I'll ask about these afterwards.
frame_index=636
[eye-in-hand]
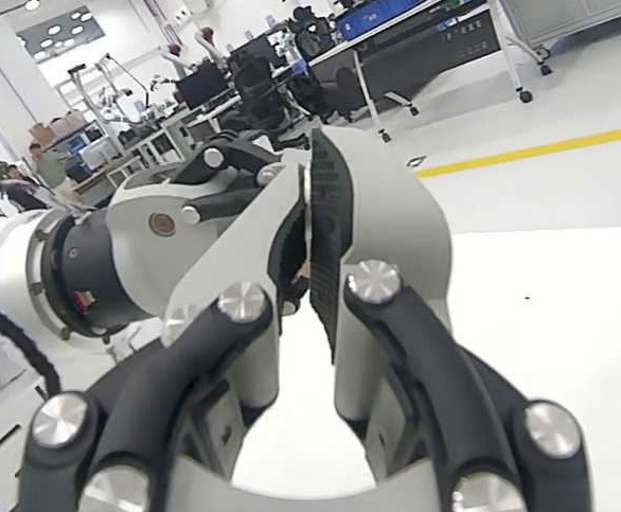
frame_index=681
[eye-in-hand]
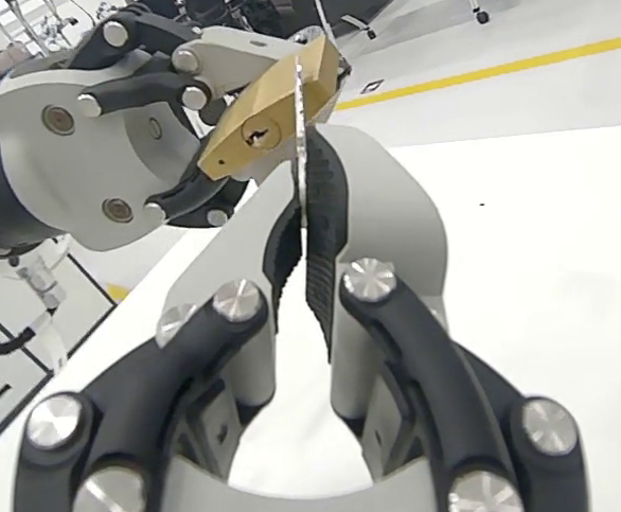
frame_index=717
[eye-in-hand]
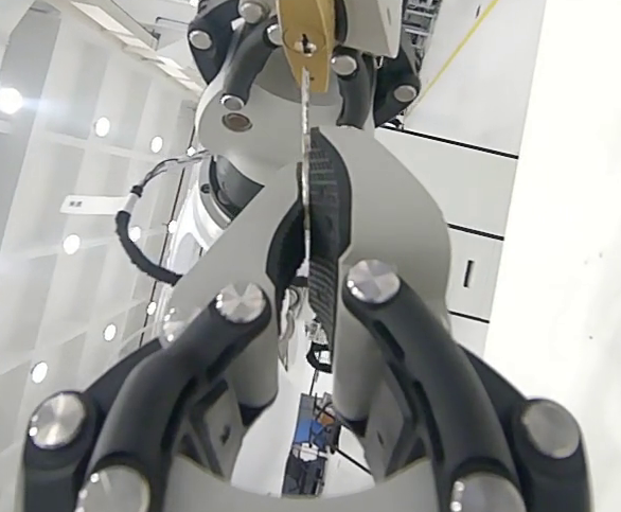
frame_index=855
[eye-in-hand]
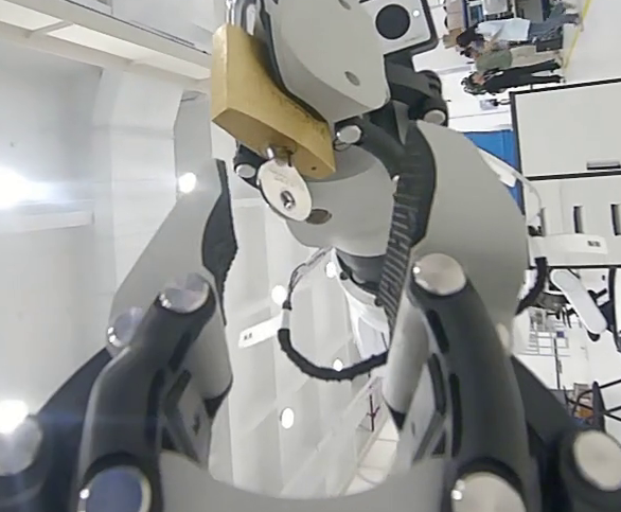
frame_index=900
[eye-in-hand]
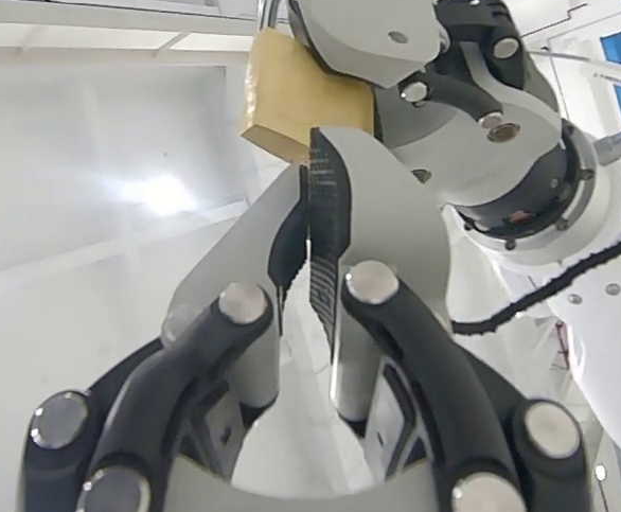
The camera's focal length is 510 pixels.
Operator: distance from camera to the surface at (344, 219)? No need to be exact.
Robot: 0.1m
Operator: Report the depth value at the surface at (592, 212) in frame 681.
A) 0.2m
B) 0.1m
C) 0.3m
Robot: C
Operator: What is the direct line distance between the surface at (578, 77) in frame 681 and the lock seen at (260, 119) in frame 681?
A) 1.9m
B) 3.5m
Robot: A
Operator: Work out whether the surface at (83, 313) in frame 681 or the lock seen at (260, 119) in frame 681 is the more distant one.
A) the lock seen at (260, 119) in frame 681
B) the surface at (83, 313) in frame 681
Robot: B
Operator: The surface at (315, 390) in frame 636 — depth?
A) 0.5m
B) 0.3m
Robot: A
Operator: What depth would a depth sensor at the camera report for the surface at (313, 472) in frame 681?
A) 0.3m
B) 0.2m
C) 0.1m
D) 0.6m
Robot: A
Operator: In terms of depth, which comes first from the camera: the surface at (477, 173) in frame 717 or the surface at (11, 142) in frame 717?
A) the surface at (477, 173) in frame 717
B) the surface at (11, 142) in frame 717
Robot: A
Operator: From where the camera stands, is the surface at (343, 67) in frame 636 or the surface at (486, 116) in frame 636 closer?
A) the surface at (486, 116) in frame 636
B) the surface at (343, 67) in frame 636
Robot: A
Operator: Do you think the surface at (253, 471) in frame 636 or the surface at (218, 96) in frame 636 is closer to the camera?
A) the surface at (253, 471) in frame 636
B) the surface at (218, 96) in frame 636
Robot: A
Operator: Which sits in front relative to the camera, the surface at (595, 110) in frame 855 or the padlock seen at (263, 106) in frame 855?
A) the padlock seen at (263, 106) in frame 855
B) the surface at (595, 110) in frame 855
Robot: A
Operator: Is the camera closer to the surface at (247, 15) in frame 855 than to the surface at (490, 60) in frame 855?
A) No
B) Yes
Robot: B
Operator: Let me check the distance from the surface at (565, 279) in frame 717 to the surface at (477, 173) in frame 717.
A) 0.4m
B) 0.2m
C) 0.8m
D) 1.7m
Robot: D
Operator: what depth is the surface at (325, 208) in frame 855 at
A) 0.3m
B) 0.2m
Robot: B
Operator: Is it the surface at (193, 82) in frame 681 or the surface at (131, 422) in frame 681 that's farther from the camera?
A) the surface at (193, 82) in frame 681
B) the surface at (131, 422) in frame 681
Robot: A
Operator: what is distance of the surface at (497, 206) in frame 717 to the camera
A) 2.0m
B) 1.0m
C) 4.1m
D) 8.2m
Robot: A
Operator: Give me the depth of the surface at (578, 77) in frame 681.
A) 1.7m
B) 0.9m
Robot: A
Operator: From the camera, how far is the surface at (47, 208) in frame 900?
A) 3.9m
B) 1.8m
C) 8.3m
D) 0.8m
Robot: A
